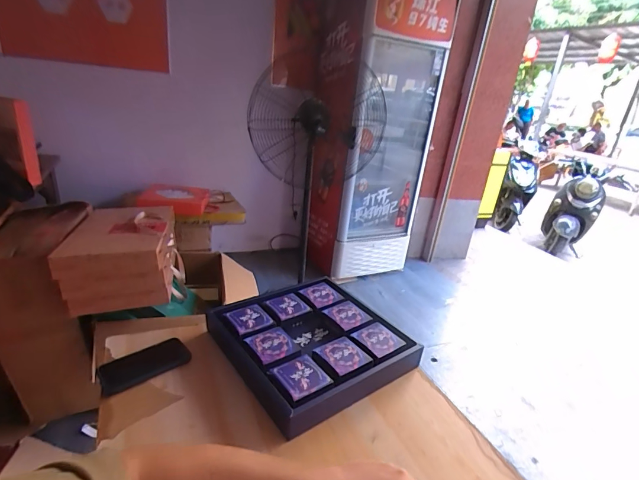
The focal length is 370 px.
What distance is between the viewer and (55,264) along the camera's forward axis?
1138mm

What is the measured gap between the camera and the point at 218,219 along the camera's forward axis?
2.316m

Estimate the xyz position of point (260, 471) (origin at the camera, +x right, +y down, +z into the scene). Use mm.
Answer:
(-70, 275, 445)

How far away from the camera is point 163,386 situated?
69.4 centimetres

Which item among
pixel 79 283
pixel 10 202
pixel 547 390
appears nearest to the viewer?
pixel 79 283

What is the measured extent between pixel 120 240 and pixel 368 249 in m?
1.897

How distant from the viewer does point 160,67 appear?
80.64 inches

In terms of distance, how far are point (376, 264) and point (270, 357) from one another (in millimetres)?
2280

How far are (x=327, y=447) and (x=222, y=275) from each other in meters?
1.276

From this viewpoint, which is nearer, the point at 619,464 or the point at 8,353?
the point at 8,353

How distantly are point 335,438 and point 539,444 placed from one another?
5.063 feet

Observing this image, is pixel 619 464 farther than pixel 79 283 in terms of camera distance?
Yes

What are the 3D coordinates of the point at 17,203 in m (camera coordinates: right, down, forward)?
(-1.109, -0.134, 1.374)

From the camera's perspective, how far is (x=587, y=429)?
6.138ft

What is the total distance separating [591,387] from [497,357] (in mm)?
556

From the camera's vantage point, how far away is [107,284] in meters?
1.216

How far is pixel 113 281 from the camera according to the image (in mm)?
1218

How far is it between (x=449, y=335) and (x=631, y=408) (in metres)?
1.043

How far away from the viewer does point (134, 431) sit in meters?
0.610

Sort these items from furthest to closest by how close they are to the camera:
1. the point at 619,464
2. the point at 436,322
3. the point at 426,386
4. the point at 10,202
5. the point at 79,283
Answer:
the point at 436,322 > the point at 619,464 > the point at 10,202 > the point at 79,283 > the point at 426,386

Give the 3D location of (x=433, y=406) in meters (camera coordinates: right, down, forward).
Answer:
(0.222, 0.321, 0.724)

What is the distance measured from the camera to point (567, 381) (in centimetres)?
227.6

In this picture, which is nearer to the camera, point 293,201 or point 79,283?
point 79,283
